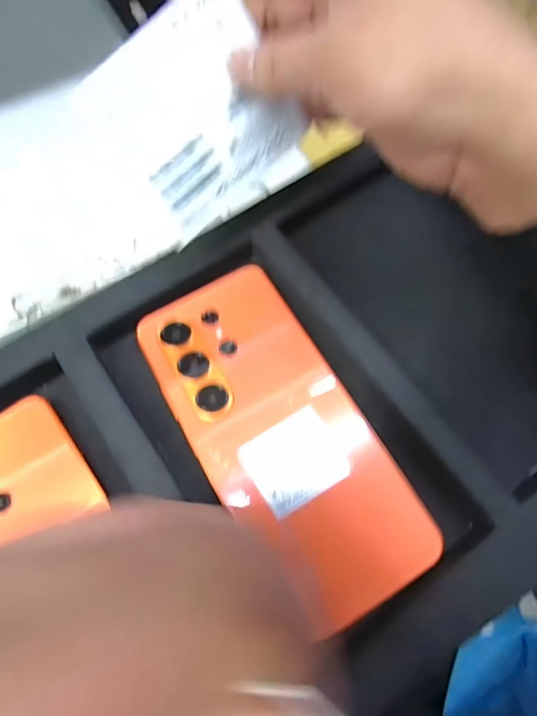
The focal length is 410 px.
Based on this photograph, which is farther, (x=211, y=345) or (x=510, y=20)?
(x=211, y=345)

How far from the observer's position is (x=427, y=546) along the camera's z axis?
0.179 m

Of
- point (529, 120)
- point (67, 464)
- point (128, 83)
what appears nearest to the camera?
point (529, 120)

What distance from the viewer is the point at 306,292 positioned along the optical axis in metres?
0.213

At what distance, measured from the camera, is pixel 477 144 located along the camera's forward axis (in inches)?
5.40

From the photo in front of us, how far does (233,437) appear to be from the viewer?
0.198 metres

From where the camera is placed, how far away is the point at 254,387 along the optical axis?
0.207 meters

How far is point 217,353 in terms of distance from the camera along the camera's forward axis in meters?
0.212

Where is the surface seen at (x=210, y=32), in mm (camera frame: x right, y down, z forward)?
(-24, -133, 169)

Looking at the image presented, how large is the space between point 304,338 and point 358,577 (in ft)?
0.369

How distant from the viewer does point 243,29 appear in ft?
0.569

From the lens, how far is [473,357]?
21.4 cm

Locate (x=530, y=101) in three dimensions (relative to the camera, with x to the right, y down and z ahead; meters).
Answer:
(0.079, -0.077, 0.124)

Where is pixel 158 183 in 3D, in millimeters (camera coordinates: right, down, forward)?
(-47, -75, 177)

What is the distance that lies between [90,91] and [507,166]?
0.155 meters

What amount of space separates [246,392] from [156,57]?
14.7 cm

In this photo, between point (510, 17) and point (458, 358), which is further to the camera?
point (458, 358)

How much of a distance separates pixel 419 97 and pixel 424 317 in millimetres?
115

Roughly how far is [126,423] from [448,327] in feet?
0.553

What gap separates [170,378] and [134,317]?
38 mm

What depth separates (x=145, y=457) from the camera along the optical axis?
182mm

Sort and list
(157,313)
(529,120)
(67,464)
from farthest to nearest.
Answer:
1. (157,313)
2. (67,464)
3. (529,120)

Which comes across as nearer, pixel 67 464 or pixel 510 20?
pixel 510 20
